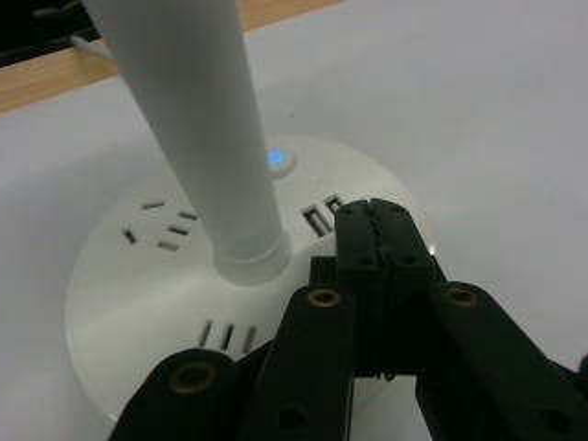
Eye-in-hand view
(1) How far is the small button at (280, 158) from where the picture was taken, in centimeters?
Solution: The depth is 14.8 centimeters.
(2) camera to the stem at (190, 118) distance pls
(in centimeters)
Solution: About 7.5 centimeters.
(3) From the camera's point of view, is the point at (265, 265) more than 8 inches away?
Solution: No.
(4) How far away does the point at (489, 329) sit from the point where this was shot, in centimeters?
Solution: I'd estimate 6.2 centimeters.
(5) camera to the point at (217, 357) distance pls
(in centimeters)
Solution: About 6.2 centimeters.
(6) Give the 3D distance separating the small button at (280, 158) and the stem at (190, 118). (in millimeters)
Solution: They're about 75 millimeters apart.
